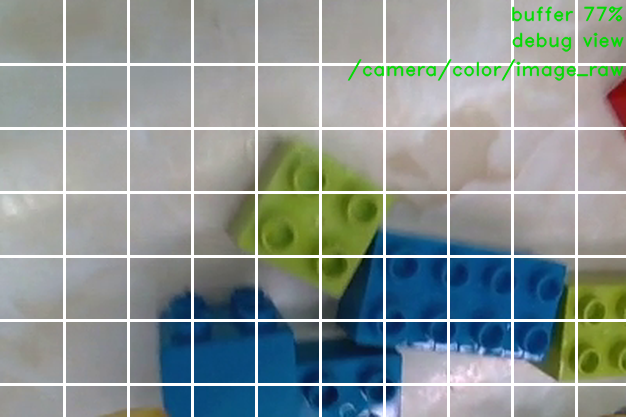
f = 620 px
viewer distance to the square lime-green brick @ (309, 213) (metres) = 0.158
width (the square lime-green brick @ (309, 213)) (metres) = 0.034
